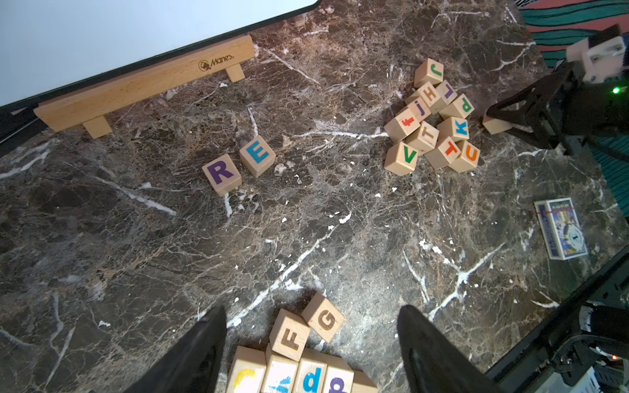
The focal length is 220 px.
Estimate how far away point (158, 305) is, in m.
0.218
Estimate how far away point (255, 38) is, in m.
0.301
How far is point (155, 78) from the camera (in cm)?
20.2
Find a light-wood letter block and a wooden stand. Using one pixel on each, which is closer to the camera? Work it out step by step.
Light-wood letter block: at (221, 172), depth ~ 22.8 cm
Wooden stand: at (82, 107), depth ~ 18.4 cm
Comparison: 18.4 < 22.8
Answer: wooden stand
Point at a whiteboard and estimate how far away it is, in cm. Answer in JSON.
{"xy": [66, 41], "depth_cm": 17.0}
